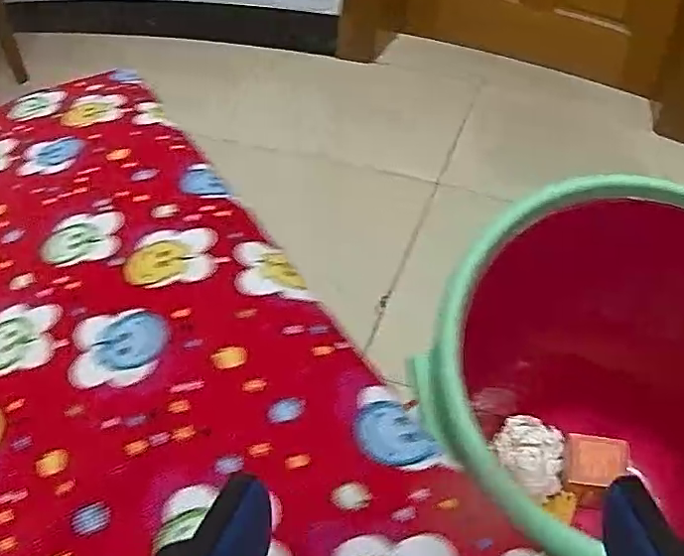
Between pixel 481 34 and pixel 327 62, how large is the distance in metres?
0.46

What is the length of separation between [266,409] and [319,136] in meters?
1.22

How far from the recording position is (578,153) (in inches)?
52.84

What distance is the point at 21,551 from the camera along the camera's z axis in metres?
0.16

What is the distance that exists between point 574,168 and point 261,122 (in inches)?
28.69

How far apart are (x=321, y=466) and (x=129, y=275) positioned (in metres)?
0.12

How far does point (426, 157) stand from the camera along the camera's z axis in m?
1.31

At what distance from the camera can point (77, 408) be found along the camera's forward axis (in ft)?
0.66

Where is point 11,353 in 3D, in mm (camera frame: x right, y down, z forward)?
(-133, 27, 217)

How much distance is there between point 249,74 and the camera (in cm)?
157.8

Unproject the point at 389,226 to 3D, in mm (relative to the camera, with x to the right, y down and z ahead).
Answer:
(88, -96, 1143)

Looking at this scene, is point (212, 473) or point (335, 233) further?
point (335, 233)

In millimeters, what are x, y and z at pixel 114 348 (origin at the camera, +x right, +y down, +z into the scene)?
(-87, 25, 219)

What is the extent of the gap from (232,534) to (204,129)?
1388mm

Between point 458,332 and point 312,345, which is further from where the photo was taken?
point 458,332

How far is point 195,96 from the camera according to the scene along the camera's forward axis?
4.928 feet

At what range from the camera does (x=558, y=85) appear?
157.9cm

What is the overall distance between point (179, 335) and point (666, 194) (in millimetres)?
278

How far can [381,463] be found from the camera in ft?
0.61

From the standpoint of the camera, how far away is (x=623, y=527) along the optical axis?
0.293 feet

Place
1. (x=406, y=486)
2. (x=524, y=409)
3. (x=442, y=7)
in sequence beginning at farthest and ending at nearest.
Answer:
(x=442, y=7)
(x=524, y=409)
(x=406, y=486)

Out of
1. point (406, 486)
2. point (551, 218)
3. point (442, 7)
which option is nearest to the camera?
point (406, 486)

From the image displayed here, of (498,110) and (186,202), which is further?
(498,110)
